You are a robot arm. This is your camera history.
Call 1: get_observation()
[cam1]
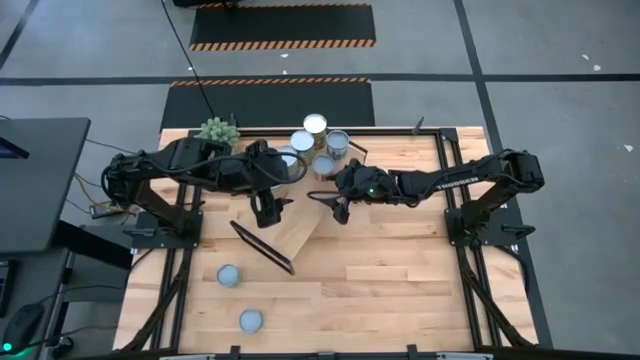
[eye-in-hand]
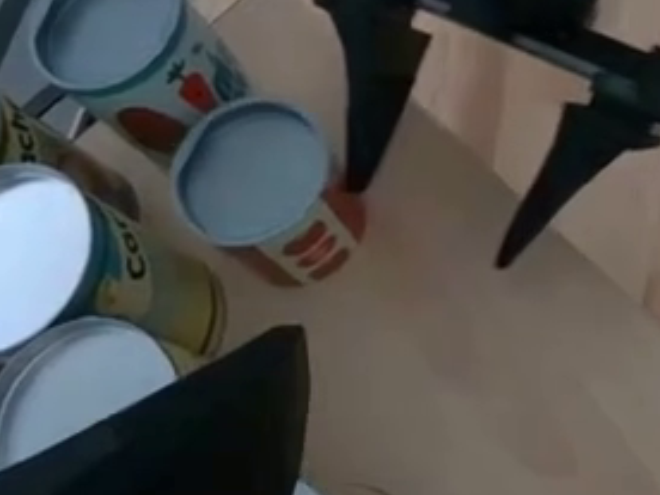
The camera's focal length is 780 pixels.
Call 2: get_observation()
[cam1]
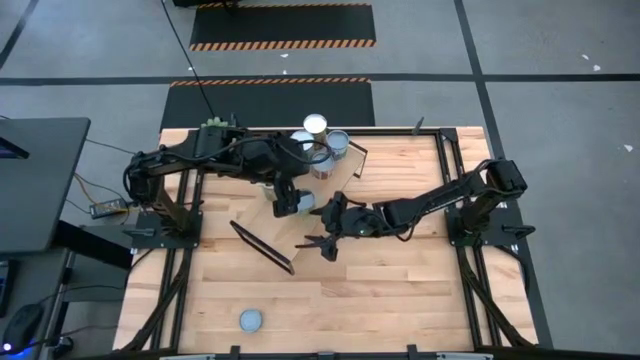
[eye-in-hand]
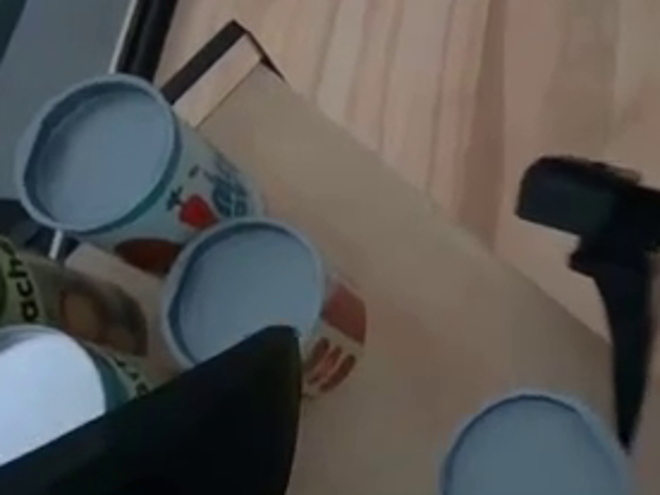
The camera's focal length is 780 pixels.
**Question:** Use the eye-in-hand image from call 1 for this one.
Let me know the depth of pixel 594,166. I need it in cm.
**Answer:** roughly 25.7cm

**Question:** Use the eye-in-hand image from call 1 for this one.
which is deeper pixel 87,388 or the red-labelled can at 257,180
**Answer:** the red-labelled can at 257,180

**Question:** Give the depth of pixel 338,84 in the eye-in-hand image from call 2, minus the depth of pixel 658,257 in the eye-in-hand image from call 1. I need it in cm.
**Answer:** 11.2cm

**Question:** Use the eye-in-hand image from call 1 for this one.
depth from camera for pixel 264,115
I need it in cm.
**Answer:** roughly 31.7cm

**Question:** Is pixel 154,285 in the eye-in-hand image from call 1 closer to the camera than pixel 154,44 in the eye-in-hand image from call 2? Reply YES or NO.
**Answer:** YES

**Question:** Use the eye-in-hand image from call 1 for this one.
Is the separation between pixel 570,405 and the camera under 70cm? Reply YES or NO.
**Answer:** YES

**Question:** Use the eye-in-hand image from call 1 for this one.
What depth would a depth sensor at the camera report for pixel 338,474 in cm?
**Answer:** roughly 31.5cm

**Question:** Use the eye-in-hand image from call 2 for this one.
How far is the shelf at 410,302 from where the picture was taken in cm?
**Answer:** roughly 33.4cm

